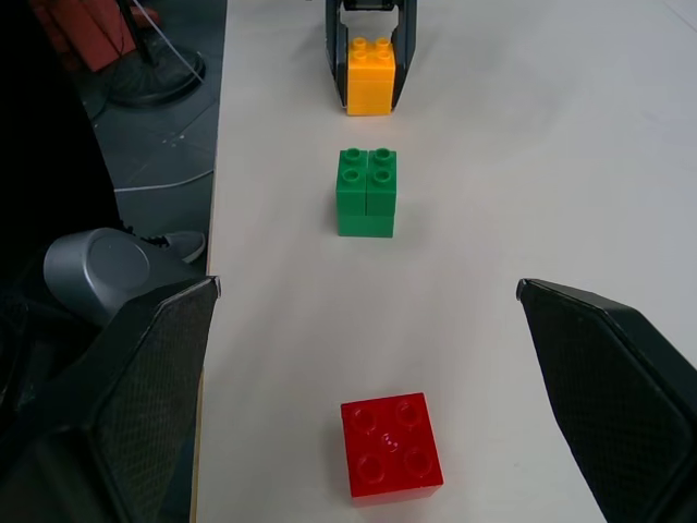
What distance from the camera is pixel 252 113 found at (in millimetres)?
312

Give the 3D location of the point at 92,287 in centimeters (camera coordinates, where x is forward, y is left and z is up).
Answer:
(35.4, 20.8, -2.1)

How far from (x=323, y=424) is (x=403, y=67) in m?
0.23

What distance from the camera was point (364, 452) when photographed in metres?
0.14

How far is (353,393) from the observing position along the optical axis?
0.19 metres

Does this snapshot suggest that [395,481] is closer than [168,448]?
No

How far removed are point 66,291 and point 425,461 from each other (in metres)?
0.33

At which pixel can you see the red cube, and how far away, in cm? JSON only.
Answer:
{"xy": [390, 444], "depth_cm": 14.5}

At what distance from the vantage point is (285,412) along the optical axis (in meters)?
0.19

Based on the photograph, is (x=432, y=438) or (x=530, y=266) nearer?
(x=432, y=438)

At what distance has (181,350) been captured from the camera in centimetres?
7.8

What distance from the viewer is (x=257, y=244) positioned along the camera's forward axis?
0.24 meters

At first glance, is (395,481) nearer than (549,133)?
Yes

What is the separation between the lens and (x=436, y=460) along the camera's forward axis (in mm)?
144

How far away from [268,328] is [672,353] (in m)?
0.17

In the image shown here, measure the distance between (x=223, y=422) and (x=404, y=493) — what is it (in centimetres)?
8.3

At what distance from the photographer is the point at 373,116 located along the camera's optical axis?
29.9 centimetres

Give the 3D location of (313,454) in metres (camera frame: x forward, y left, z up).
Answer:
(0.176, 0.012, -0.080)
